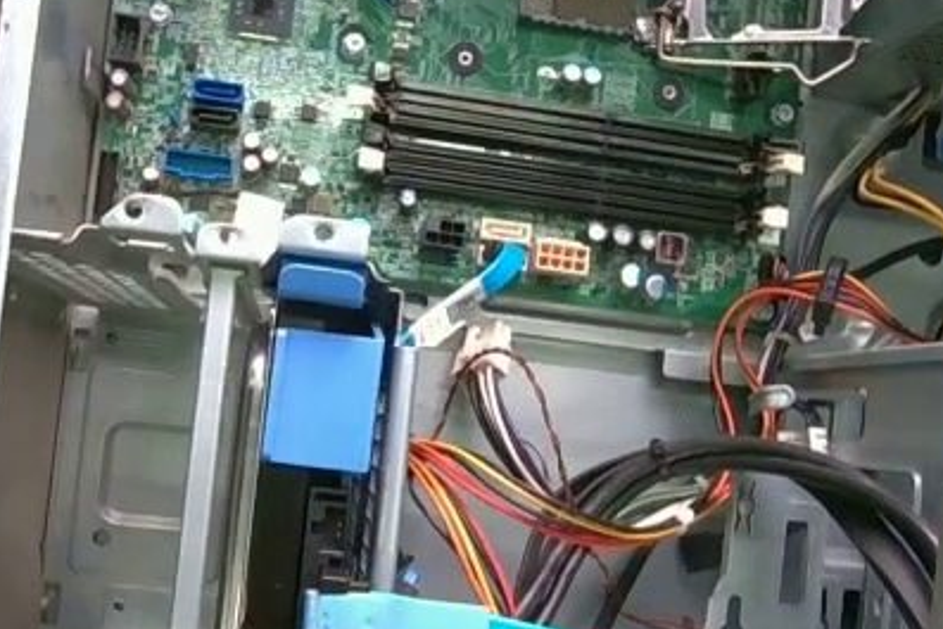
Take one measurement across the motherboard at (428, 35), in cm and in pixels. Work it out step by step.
Actual span ≈ 24.1 cm
Endpoints: (118, 1), (793, 76)
Span in the image = √((793 − 118)² + (76 − 1)²) = 679 px
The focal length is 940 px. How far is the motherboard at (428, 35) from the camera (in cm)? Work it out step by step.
Depth = focal length × actual span / span in the image = 940 × 24.1 / 679 = 33.4 cm
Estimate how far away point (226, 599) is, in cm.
18.8
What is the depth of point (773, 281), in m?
0.32
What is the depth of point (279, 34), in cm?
32.2
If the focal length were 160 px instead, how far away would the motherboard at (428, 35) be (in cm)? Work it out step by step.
Depth = focal length × actual span / span in the image = 160 × 24.1 / 679 = 5.7 cm
